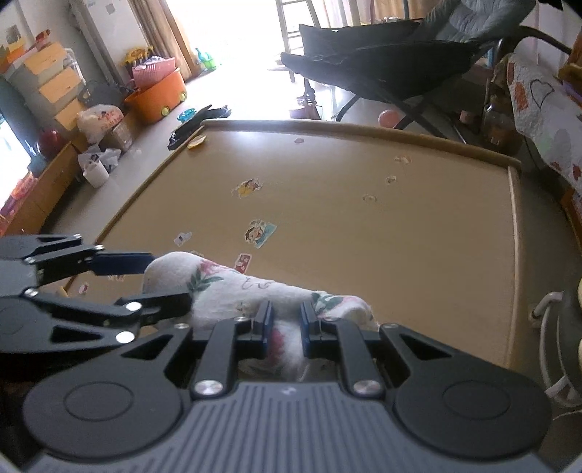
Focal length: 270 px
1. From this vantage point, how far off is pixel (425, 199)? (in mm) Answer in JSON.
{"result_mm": 227}
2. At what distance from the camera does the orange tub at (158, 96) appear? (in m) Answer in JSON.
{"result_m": 1.738}
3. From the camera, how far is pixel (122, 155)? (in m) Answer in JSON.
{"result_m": 1.658}
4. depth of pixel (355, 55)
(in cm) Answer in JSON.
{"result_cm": 52.7}
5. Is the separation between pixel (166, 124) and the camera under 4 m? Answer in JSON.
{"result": true}
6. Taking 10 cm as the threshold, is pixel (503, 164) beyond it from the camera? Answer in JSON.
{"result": true}
